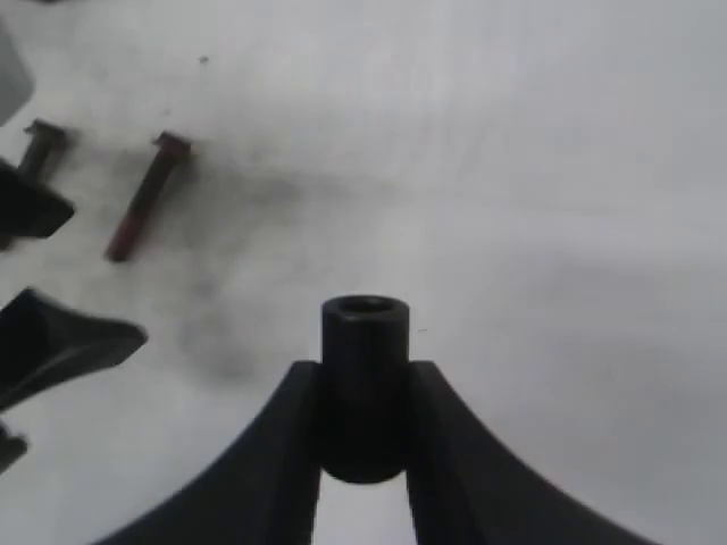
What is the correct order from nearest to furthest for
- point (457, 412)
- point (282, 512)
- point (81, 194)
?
point (282, 512) < point (457, 412) < point (81, 194)

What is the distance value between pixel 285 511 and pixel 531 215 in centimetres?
24.2

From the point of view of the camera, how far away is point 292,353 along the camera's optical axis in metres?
0.28

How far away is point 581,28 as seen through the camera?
300mm

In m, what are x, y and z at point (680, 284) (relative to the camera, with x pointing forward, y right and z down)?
(0.276, 0.156, 0.018)

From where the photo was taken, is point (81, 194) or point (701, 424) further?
point (81, 194)

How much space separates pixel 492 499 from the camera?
0.07 m

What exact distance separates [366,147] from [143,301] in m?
0.14

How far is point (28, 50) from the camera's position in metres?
0.31

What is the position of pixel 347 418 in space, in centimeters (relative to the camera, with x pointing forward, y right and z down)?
(10.7, -0.3, 3.3)

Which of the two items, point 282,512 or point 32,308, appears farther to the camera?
point 32,308

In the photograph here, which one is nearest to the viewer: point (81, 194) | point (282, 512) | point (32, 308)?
point (282, 512)

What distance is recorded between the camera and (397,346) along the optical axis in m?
0.11

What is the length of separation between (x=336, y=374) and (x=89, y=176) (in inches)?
9.68

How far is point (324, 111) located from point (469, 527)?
0.26 meters

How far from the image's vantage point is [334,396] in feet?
0.36

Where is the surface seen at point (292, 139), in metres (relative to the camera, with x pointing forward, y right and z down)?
(0.298, -0.039, -0.058)

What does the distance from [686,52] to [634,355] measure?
16.2 cm

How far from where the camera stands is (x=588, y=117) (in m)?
0.29

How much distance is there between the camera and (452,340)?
10.93 inches

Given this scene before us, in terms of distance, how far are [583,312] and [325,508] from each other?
0.16 meters

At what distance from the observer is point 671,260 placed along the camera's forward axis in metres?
0.28
